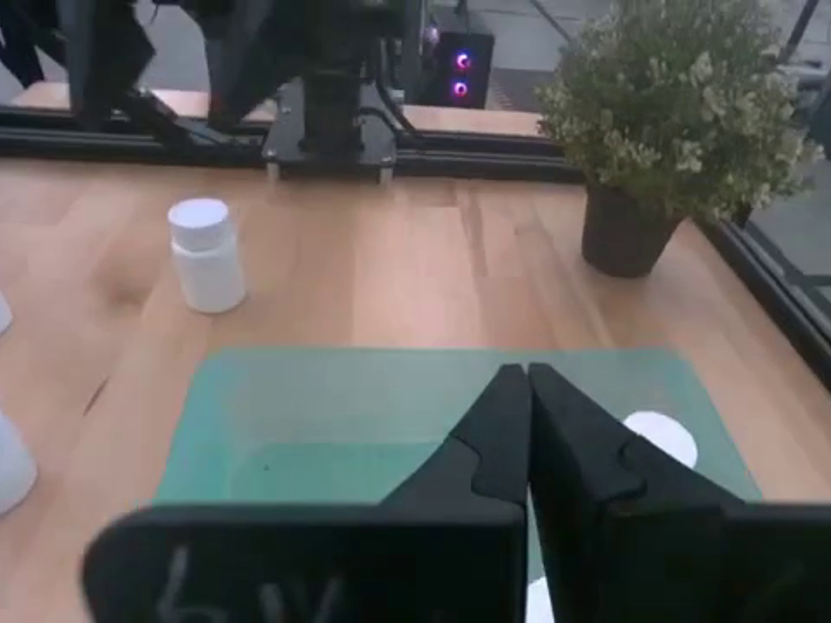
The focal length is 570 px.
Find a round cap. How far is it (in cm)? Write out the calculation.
Pixel: (199, 224)
Endpoints: (199, 199), (199, 250)
Size in pixels = 250 - 199 = 51 px
Physical size: about 3.4 cm
Depth = focal length * physical size / size in pixels = 570 * 3.4 / 51 = 38.0 cm
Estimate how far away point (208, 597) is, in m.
0.036
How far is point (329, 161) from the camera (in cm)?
53.5
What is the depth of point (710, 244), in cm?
54.0
